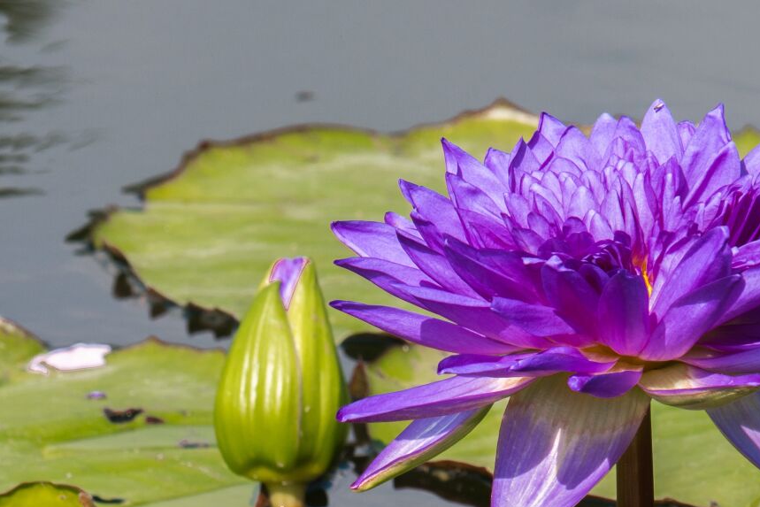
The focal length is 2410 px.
- the purple water lily flower seen at 621,302 observed depth: 60.3 centimetres.
